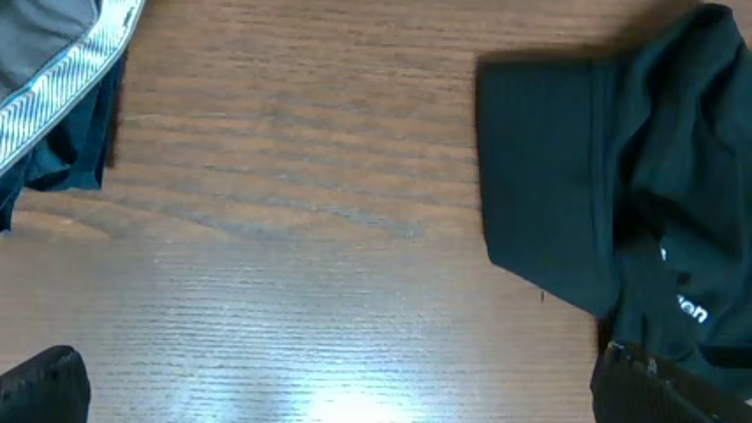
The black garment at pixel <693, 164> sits 0.29 meters from the gripper's fingertips.
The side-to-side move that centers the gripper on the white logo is 0.19 meters to the right.
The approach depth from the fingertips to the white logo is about 0.18 meters.
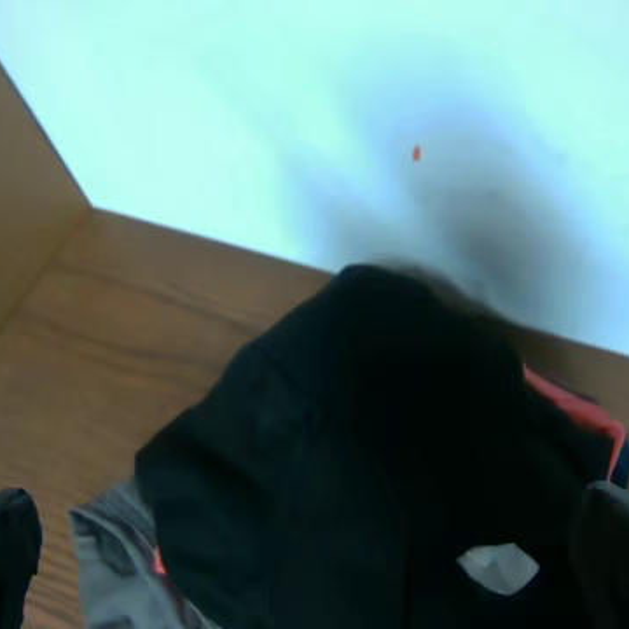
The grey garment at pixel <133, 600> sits 0.27 meters from the gripper's fingertips.
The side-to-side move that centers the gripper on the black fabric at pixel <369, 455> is 0.03 meters to the right.
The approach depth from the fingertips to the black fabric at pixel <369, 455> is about 0.16 meters.
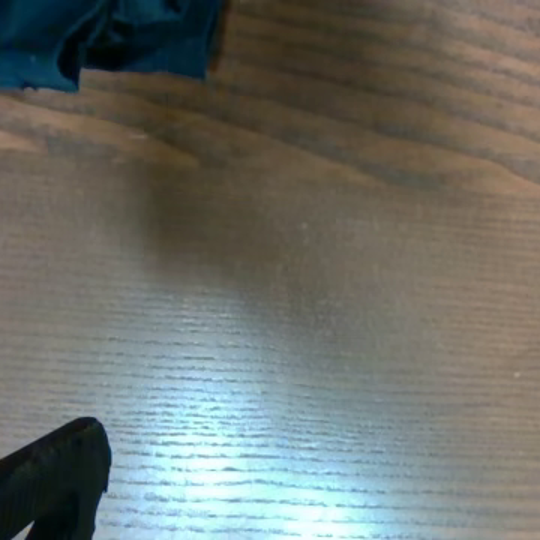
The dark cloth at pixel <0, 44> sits 0.13 meters from the gripper's fingertips.
